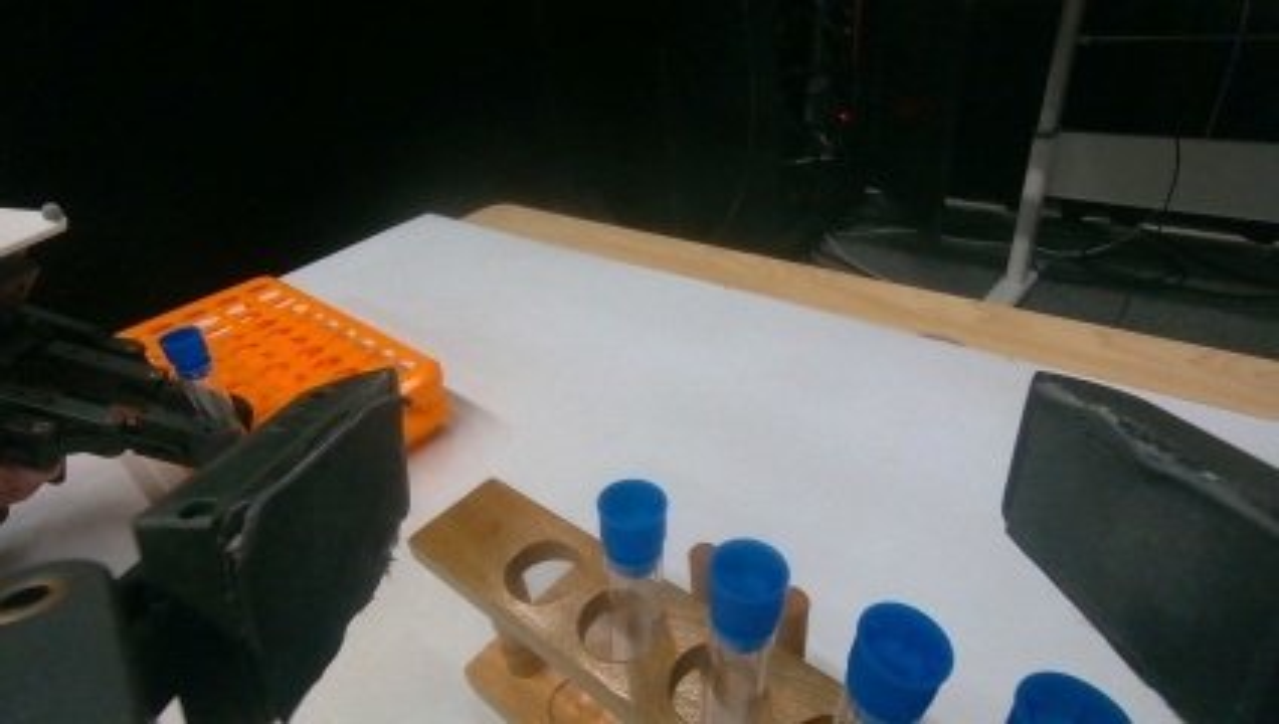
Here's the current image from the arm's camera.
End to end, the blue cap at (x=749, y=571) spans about 0.021 m.
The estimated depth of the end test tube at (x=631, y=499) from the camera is 0.154 m.
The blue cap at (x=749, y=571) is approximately 0.014 m in width.
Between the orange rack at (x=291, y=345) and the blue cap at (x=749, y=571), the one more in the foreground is the blue cap.
